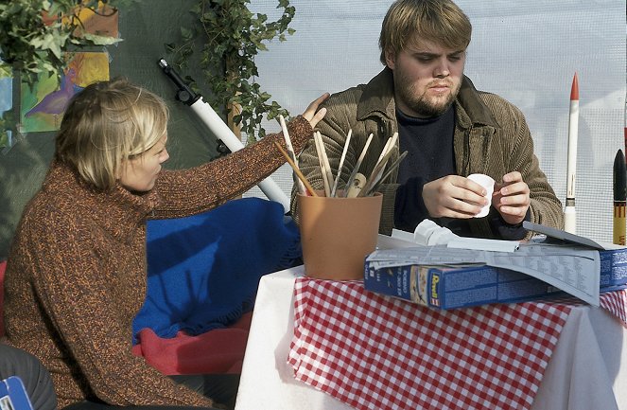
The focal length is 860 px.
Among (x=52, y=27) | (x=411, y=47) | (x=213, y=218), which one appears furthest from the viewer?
(x=213, y=218)

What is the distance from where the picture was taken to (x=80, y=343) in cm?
171

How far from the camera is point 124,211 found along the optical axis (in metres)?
1.89

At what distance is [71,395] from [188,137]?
6.33 feet

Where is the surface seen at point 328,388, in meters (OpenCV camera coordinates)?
(0.03, 0.35, 1.65)

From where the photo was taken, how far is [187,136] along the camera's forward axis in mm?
3623

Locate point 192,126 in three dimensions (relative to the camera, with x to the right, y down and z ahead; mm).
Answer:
(-511, -331, 3631)

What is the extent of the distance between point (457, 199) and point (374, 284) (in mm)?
387

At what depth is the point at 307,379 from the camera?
1651 mm

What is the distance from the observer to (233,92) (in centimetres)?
359

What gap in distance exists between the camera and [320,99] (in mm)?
2303

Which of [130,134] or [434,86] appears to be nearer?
[130,134]

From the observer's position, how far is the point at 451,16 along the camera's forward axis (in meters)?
2.42

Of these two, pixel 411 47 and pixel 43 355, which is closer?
pixel 43 355

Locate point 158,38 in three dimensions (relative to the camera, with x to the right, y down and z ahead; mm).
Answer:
(-627, -673, 3479)

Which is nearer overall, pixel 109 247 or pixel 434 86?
pixel 109 247

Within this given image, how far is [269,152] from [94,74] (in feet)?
3.77

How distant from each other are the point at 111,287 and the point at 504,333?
85 cm

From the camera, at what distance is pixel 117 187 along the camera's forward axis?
6.06 feet

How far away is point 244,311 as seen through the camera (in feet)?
9.89

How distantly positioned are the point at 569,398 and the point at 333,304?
1.50 feet

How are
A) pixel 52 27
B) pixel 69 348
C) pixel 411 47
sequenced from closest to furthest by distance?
pixel 52 27
pixel 69 348
pixel 411 47

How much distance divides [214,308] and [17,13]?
1700 millimetres
